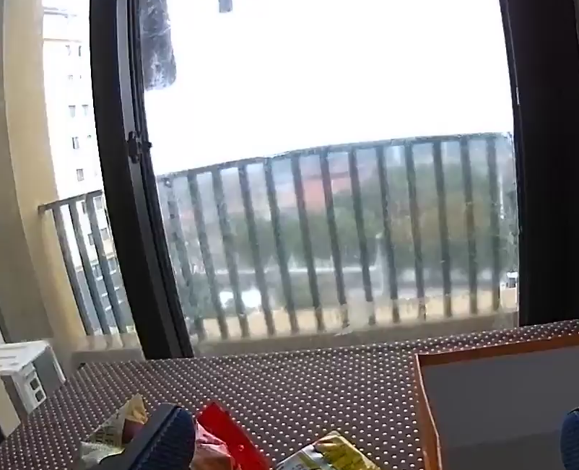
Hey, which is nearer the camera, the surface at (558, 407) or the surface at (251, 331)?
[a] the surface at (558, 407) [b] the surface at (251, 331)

[a] the surface at (558, 407)

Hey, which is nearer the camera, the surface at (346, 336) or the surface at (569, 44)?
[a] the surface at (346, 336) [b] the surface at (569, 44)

[b] the surface at (569, 44)

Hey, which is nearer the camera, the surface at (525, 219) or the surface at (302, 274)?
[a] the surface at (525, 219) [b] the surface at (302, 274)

[a] the surface at (525, 219)

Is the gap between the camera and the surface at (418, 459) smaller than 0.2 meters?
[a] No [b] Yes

[a] No

